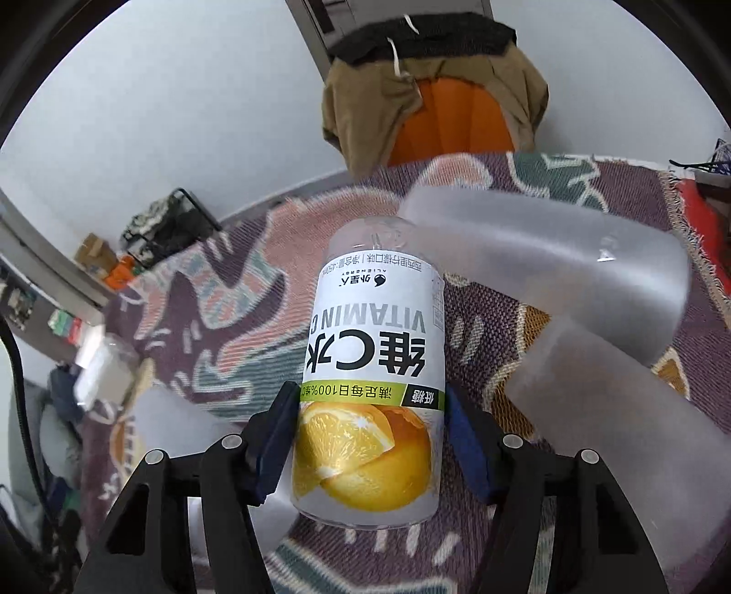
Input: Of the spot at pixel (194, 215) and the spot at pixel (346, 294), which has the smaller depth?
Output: The spot at pixel (346, 294).
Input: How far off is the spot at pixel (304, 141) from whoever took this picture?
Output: Approx. 50.1 in.
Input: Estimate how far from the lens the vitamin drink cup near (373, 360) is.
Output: Approx. 3.8 in.
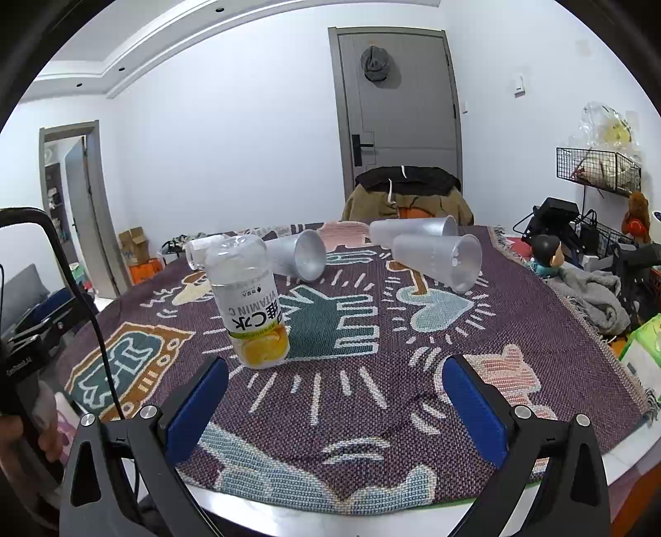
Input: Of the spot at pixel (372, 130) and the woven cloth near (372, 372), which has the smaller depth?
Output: The woven cloth near (372, 372).
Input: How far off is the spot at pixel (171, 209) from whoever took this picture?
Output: Approx. 76.3 in.
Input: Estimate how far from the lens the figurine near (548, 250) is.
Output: Approx. 12.5 in.
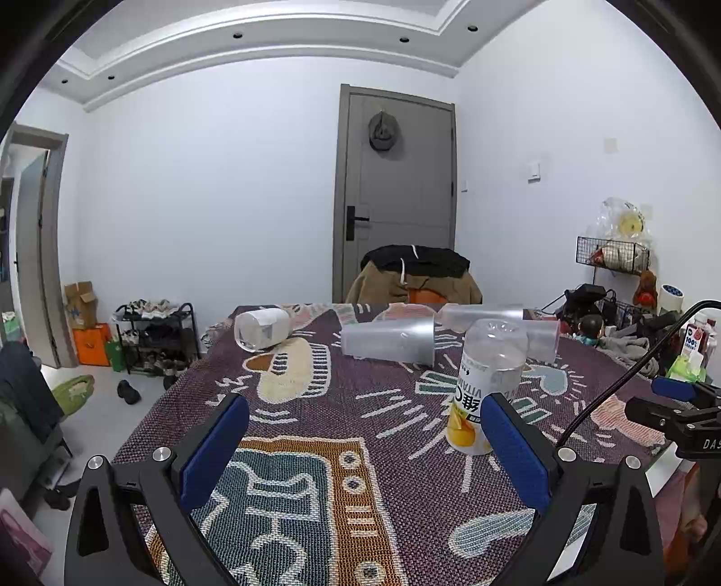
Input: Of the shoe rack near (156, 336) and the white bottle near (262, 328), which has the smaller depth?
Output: The white bottle.
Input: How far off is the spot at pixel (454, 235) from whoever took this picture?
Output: Approx. 75.9 in.
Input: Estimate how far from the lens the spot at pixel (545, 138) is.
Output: Approx. 35.7 in.
